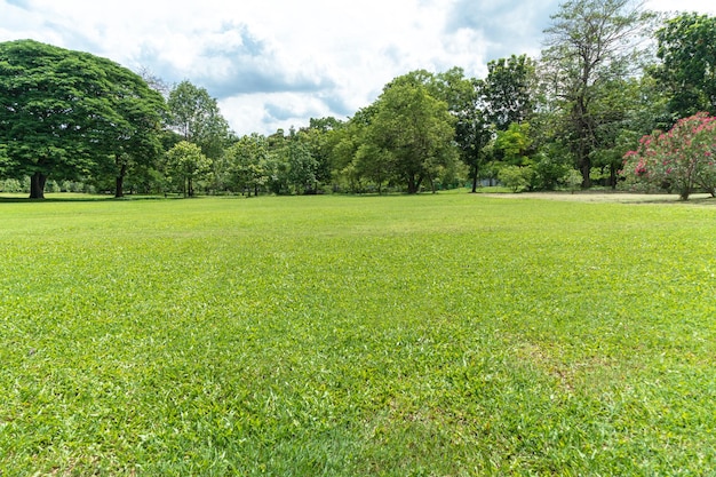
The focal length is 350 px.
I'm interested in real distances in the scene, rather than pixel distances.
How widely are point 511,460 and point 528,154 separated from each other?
45500mm

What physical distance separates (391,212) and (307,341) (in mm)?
12305

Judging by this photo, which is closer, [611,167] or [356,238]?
[356,238]

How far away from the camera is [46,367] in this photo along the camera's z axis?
8.85ft

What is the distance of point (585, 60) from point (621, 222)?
3055 cm

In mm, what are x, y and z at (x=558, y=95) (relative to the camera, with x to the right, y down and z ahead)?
(19512, -13898, 33562)

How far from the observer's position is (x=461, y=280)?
4.77 m

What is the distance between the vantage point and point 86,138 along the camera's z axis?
28.8 meters

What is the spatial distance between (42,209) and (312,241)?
17906mm

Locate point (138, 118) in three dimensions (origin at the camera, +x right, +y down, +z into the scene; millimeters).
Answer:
(-20280, -11120, 31969)

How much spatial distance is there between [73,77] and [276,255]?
32792mm

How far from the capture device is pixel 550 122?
34.0 m

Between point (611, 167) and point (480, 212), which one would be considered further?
point (611, 167)

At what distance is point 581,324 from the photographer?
3322 mm

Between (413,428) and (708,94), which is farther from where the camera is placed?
(708,94)

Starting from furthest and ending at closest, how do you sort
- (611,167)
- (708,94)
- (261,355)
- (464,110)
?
(464,110), (611,167), (708,94), (261,355)

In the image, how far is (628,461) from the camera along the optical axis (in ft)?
5.81

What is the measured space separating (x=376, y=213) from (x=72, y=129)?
29.4 metres

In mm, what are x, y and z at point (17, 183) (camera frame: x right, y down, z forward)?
(-48907, -7891, 49625)

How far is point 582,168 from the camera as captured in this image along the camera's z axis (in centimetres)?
3425

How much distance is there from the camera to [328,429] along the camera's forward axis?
2.06 m

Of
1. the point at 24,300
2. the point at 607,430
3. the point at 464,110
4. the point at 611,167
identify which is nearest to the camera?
the point at 607,430

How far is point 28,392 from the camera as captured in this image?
93.7 inches
